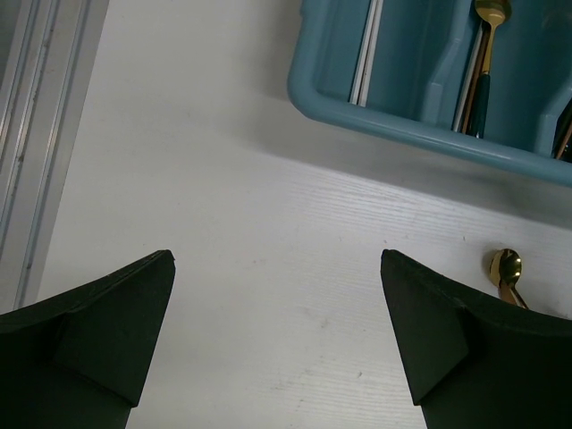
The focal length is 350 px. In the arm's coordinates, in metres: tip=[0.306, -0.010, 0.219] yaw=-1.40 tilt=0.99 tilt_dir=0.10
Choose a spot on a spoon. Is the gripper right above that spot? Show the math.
Spoon: at (505, 272)
Going straight down, the gripper lands at: (261, 255)
Error right in the picture ≈ 0.258 m
Error up in the picture ≈ -0.020 m
Picture right, in the arm's axes = (cos(yaw), sin(yaw)) = (cos(-1.40), sin(-1.40)) = (0.170, -0.985)
Picture up, in the arm's axes = (-sin(yaw), cos(yaw)) = (0.985, 0.170)
Move = error right × picture right + error up × picture up = 0.258 × (0.170, -0.985) + (-0.020) × (0.985, 0.170) = (0.024, -0.258) m
New position = tip + move = (0.306, -0.010) + (0.024, -0.258) = (0.330, -0.268) m
Length of the move = √(0.024² + (-0.258)²) = 0.259 m
Lined up (within 0.02 m)? 0.259 ≥ 0.02, so no
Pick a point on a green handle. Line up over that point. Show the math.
Green handle: at (477, 120)
Going straight down, the gripper lands at: (261, 255)
Error right in the picture ≈ 0.229 m
Error up in the picture ≈ 0.142 m
Picture right, in the arm's axes = (cos(yaw), sin(yaw)) = (cos(-1.40), sin(-1.40)) = (0.170, -0.985)
Picture up, in the arm's axes = (-sin(yaw), cos(yaw)) = (0.985, 0.170)
Move = error right × picture right + error up × picture up = 0.229 × (0.170, -0.985) + 0.142 × (0.985, 0.170) = (0.179, -0.201) m
New position = tip + move = (0.306, -0.010) + (0.179, -0.201) = (0.485, -0.211) m
Length of the move = √(0.179² + (-0.201)²) = 0.269 m
Already lined up (within 0.02 m)? 0.269 ≥ 0.02, so no
